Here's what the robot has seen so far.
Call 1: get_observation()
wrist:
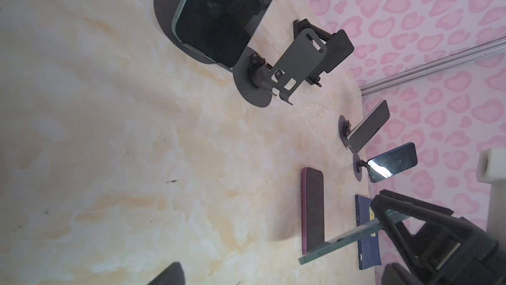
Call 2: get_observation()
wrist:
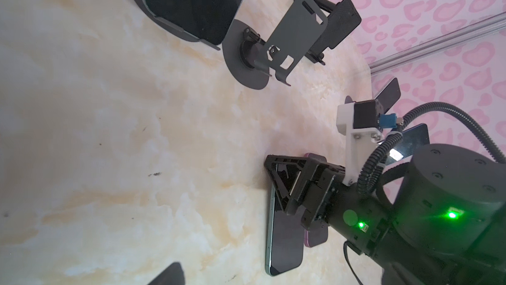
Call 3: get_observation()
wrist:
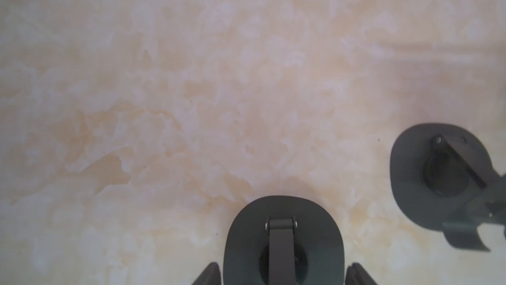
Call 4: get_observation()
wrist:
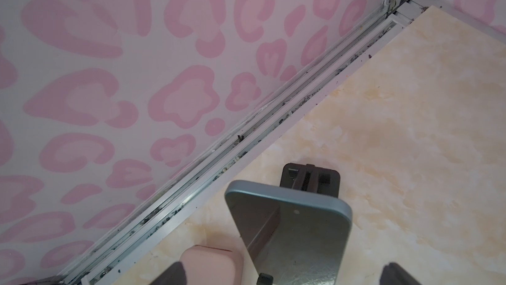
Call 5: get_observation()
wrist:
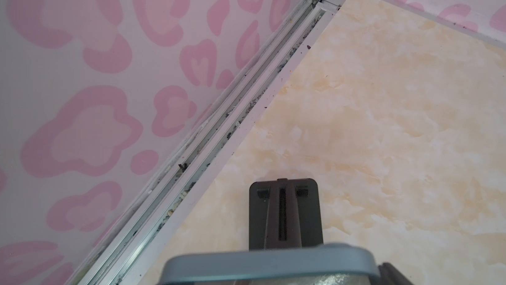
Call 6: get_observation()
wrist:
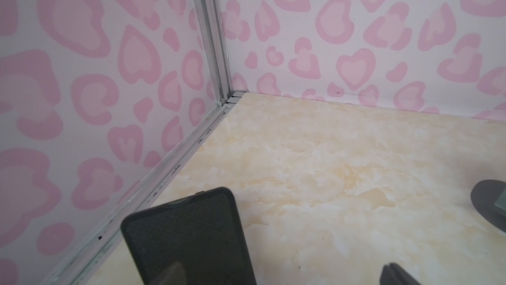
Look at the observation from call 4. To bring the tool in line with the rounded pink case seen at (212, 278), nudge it left.
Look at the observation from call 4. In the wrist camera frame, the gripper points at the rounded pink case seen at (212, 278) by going down.
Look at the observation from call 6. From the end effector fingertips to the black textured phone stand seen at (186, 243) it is 8 centimeters.
